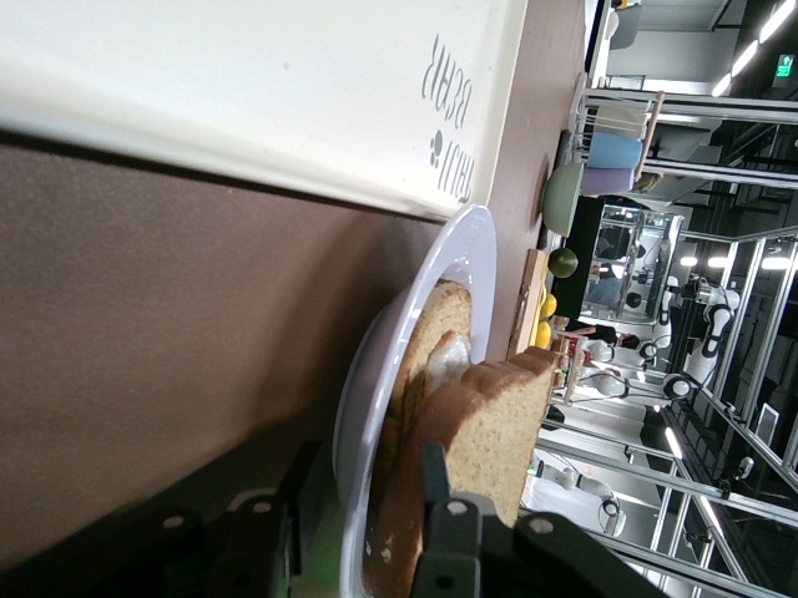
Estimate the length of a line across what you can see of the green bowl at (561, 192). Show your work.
Physical size ≈ 11.5 cm
Edge pixels: (552, 229), (568, 165)
Apparent size = √((568 − 552)² + (229 − 165)²) = 66 px
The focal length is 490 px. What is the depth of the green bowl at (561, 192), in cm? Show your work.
Distance = focal length × physical size / apparent size = 490 × 11.5 / 66 = 85.4 cm
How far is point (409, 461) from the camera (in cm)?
18.1
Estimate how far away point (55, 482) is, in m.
0.09
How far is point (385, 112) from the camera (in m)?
0.19
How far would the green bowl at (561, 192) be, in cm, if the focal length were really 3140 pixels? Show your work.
Distance = focal length × physical size / apparent size = 3140 × 11.5 / 66 = 547.1 cm
